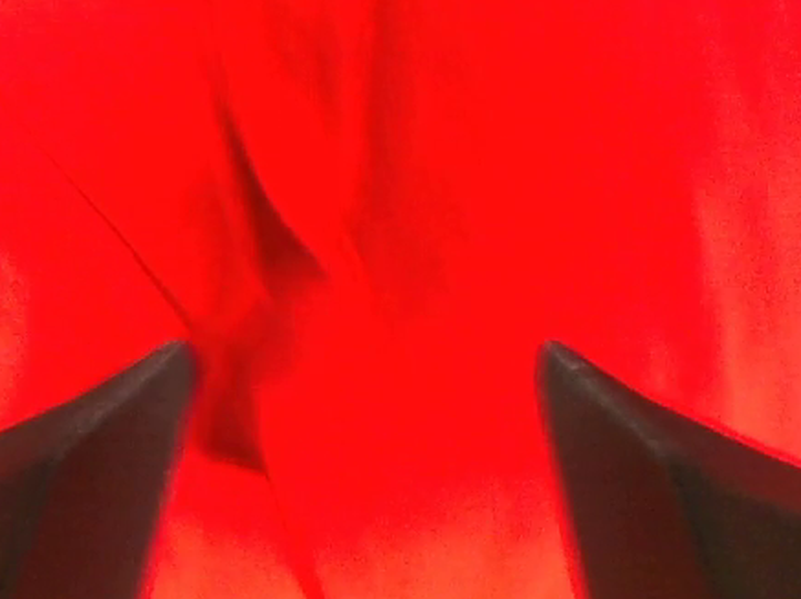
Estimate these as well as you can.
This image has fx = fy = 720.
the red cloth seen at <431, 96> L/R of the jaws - Right
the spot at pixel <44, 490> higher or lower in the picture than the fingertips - Lower
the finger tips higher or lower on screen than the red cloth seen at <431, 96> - Lower
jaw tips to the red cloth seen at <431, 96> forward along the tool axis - 0.043 m
